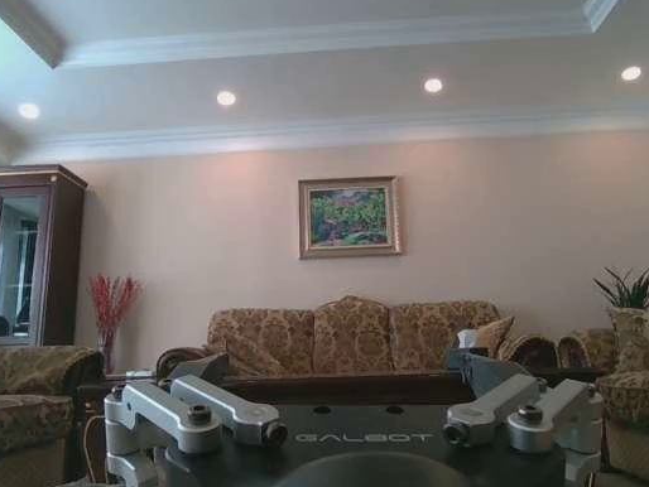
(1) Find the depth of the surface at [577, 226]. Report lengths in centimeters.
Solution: Around 374.3 cm.
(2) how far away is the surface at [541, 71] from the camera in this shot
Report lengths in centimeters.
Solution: It's roughly 345.7 cm from the lens.
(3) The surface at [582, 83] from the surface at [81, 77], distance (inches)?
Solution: Roughly 141.1 in.
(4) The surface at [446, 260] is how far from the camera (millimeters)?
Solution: 3743 mm.
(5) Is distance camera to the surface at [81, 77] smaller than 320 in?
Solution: yes
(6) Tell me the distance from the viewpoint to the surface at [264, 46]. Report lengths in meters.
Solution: The depth is 3.116 m.
